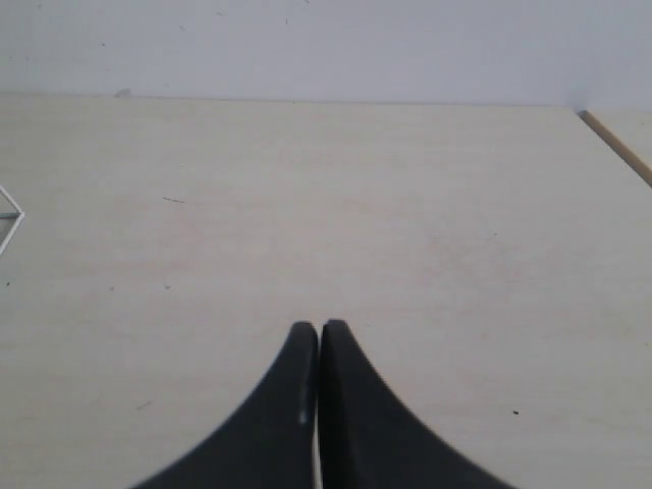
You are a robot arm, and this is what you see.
Question: What's the camera's distance to pixel (469, 355) in cm? Tell me briefly.
Answer: It's roughly 33.6 centimetres from the lens.

Question: Kindly provide the distance between pixel (469, 355) and pixel (178, 428). (Unit: cm) Tell me briefly.
Answer: Looks like 18.8 centimetres.

Question: how far is it pixel (530, 90) to pixel (22, 251)
(Unit: cm) Tell me briefly.
Answer: Around 60.9 centimetres.

